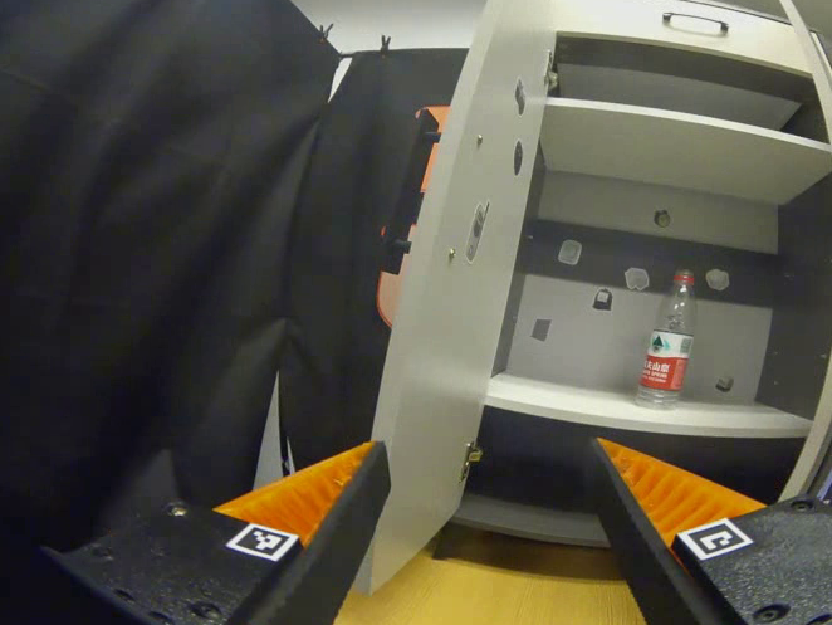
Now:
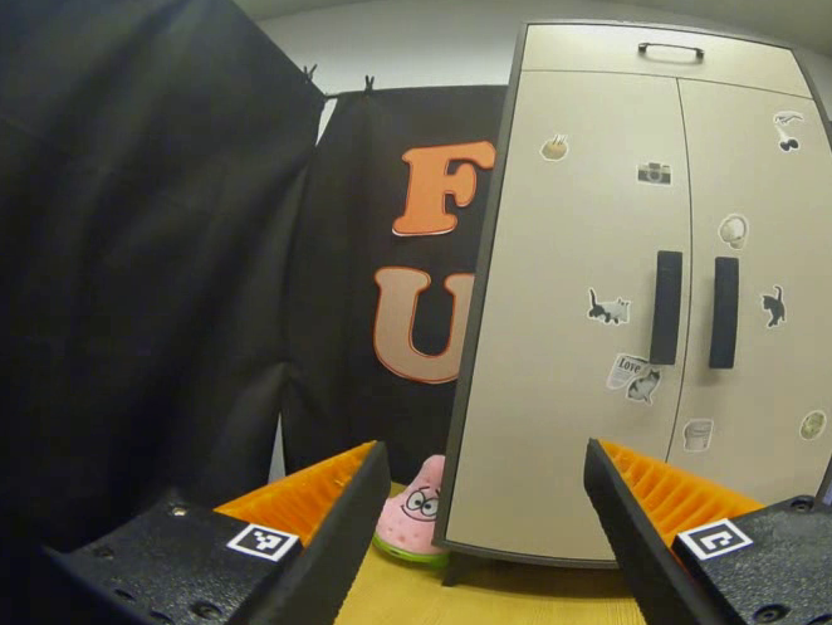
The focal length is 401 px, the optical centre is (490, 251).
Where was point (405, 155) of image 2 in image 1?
[417, 114]
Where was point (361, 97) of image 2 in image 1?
[376, 56]
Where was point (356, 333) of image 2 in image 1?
[359, 292]
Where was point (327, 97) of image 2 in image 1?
[342, 55]
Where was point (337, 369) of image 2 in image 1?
[335, 332]
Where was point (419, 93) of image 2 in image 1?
[438, 58]
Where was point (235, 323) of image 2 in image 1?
[234, 280]
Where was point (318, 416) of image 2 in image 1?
[317, 375]
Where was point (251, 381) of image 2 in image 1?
[247, 340]
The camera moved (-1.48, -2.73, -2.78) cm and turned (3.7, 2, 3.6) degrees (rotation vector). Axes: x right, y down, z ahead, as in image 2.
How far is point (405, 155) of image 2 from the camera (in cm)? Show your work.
Match in image 1: (417, 114)
Lens distortion: too large to triangulate
Depth by eye ≈ 113.6 cm
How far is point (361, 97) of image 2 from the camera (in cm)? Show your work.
Match in image 1: (376, 56)
Lens distortion: too large to triangulate
Depth by eye ≈ 119.2 cm
